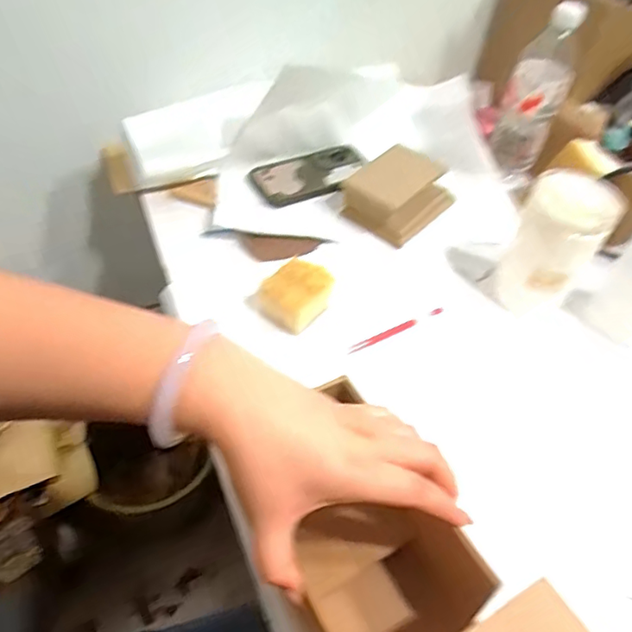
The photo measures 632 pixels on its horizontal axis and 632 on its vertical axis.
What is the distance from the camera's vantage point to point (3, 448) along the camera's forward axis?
2.557 feet

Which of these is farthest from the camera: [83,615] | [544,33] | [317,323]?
[83,615]

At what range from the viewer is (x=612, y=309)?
0.59 metres

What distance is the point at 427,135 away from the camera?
81.5 centimetres

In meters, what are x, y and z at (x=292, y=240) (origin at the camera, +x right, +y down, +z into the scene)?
(-0.028, -0.090, 0.658)

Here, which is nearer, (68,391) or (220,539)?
(68,391)

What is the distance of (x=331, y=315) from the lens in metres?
0.60

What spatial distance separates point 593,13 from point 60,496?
976 mm

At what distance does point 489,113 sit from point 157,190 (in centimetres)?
48.1

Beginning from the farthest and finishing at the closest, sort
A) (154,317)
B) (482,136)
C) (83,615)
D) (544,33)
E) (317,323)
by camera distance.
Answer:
(83,615)
(482,136)
(544,33)
(317,323)
(154,317)

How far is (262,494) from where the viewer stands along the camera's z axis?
1.057 feet

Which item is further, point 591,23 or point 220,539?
point 220,539

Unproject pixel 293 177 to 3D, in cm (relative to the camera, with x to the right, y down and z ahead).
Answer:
(-3.0, -18.4, 73.5)

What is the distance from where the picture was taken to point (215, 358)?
32.8cm

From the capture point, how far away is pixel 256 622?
618mm

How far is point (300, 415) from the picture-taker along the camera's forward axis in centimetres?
32.9

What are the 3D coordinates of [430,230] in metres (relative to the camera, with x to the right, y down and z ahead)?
(0.146, -0.109, 0.704)

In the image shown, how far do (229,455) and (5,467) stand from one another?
23.86 inches

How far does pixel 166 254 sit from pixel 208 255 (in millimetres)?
48

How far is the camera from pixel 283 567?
327mm

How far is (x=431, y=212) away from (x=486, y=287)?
12.7 cm

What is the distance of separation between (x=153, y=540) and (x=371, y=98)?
886 mm

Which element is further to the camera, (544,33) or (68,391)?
(544,33)
